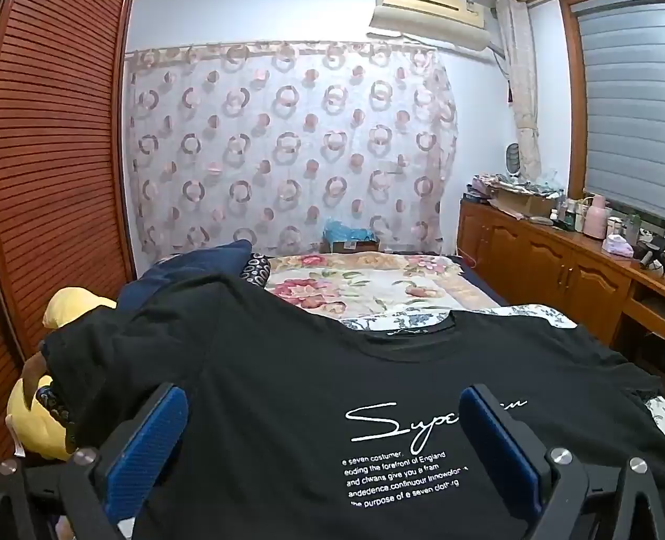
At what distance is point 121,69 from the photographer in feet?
2.917

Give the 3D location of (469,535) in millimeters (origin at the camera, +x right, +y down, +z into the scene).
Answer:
(98, 180, 151)

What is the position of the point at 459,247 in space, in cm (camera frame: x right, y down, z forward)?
(97.6, -18.2, 236.0)

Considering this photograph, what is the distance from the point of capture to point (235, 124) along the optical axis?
1862 mm

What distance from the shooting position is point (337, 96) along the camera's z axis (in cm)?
190.4

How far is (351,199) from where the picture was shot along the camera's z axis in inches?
84.58

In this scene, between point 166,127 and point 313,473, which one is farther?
point 166,127

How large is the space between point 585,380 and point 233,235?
207.6 centimetres

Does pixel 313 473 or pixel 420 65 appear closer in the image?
pixel 313 473

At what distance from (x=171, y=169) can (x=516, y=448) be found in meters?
2.232

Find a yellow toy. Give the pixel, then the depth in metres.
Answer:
(63, 306), 0.444 metres

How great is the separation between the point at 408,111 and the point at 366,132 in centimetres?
34.2

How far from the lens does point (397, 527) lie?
0.165 m

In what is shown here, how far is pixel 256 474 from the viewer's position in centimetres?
19.8

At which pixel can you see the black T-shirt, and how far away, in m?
(305, 365), 0.325 m

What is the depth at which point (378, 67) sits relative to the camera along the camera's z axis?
1.856m

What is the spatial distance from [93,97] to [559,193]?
7.707 feet

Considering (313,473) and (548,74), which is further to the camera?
(548,74)

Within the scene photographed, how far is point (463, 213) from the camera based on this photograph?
2.270 metres
